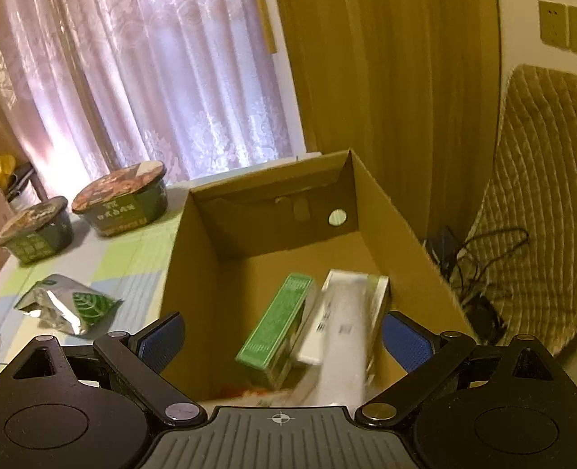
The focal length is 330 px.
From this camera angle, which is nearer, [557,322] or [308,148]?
[557,322]

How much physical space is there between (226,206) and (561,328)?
62.2 cm

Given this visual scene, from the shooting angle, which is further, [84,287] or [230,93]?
[230,93]

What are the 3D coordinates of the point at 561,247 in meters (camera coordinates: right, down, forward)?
(0.496, 0.024, 0.460)

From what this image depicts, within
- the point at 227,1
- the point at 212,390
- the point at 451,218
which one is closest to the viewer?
the point at 212,390

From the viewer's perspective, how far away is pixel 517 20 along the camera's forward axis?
481 mm

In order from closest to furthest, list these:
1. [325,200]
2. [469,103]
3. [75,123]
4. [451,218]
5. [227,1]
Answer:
1. [325,200]
2. [469,103]
3. [451,218]
4. [227,1]
5. [75,123]

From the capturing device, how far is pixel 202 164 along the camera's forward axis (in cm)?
160.0

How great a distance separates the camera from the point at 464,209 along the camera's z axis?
0.849 meters

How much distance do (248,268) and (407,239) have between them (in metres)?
0.251

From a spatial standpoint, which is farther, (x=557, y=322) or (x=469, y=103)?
(x=469, y=103)

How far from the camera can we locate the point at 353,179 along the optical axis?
1.379 ft

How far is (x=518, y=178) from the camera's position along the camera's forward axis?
22.71 inches

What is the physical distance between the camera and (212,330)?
1.183ft

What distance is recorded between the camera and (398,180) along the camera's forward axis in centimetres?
77.0

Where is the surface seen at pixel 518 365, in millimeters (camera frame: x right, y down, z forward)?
(64, 36, 72)

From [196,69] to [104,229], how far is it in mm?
1017

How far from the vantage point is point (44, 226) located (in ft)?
1.773

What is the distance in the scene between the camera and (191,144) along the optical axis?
1540mm

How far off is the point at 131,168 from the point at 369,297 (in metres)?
0.529

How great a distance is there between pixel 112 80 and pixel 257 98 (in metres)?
0.681

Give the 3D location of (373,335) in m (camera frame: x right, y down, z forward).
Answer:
(0.082, 0.097, 0.307)

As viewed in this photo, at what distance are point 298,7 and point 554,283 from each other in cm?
70.1
